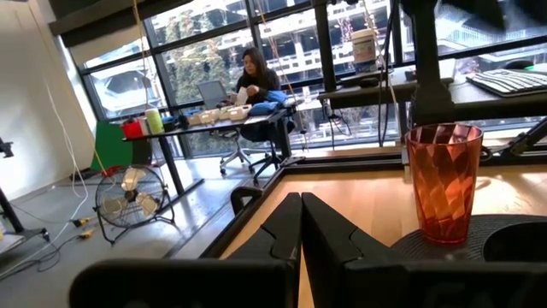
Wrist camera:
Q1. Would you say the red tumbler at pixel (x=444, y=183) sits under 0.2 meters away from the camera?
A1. nope

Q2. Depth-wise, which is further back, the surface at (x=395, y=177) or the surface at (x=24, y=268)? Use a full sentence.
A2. Comparing the surface at (x=24, y=268) and the surface at (x=395, y=177), the more distant object is the surface at (x=24, y=268).

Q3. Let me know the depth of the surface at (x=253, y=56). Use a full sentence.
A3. The distance from the camera to the surface at (x=253, y=56) is 2.80 meters.

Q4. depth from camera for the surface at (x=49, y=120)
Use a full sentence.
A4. Looking through the camera, the surface at (x=49, y=120) is about 4.15 meters away.

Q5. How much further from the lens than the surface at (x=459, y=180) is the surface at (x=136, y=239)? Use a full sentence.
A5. In this image, the surface at (x=136, y=239) is behind the surface at (x=459, y=180) by roughly 2.04 meters.

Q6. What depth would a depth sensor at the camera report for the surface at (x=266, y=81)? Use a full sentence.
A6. The depth of the surface at (x=266, y=81) is 2.76 meters.

